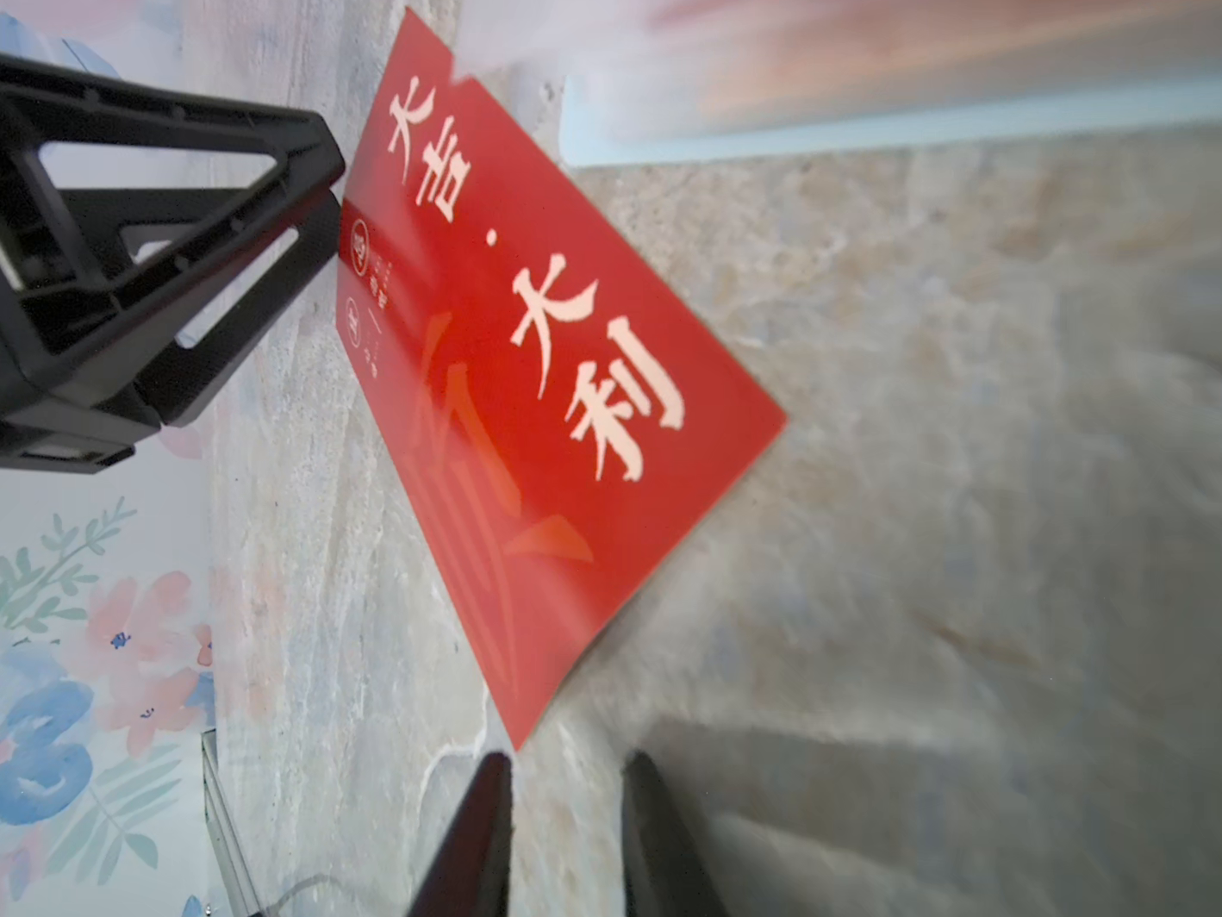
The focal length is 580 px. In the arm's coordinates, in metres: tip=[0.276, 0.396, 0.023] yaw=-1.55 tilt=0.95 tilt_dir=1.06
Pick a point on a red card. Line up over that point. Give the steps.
Red card: pixel (570, 416)
Spot straight below the gripper: (629, 761)
Gap right in the picture ≈ -0.012 m
Gap up in the picture ≈ 0.057 m
Picture right, in the arm's axes = (cos(yaw), sin(yaw)) = (cos(-1.55), sin(-1.55)) = (0.021, -1.000)
Picture up, in the arm's axes = (-sin(yaw), cos(yaw)) = (1.000, 0.021)
Move = gap right × picture right + gap up × picture up = -0.012 × (0.021, -1.000) + 0.057 × (1.000, 0.021) = (0.057, 0.013) m
Goal = tip + move = (0.276, 0.396) + (0.057, 0.013) = (0.333, 0.409) m
Length of the move = √(0.057² + 0.013²) = 0.058 m
Lined up before the move (within 0.02 m)? 0.058 ≥ 0.02, so no
